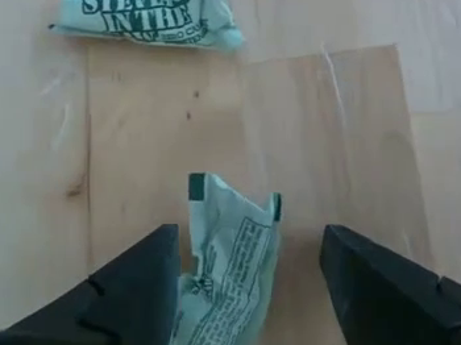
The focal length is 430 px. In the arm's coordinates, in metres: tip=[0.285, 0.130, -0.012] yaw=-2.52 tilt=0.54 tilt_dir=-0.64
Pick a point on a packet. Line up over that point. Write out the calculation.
Packet: pixel (221, 285)
Going straight down, the gripper lands at: (262, 247)
Gap right in the picture ~ -0.008 m
Gap up in the picture ~ -0.008 m
Picture right, in the arm's axes = (cos(yaw), sin(yaw)) = (cos(-2.52), sin(-2.52)) = (-0.813, -0.582)
Picture up, in the arm's axes = (-sin(yaw), cos(yaw)) = (0.582, -0.813)
Move = gap right * picture right + gap up * picture up = -0.008 * (-0.813, -0.582) + (-0.008) * (0.582, -0.813) = (0.002, 0.011) m
Target = tip + move = (0.285, 0.130) + (0.002, 0.011) = (0.287, 0.141) m
Distance to move = sqrt(0.002**2 + 0.011**2) = 0.011 m
Already lined up (within 0.02 m)? 0.011 < 0.02, so yes
